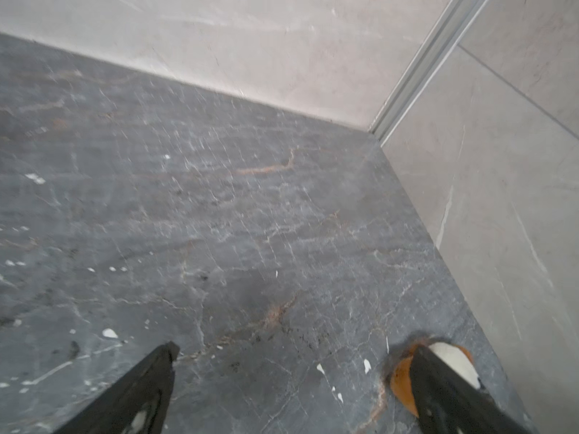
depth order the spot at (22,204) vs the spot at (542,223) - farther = The spot at (542,223)
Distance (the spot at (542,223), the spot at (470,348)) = 175mm
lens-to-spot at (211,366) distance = 184mm
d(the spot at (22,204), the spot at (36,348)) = 112mm
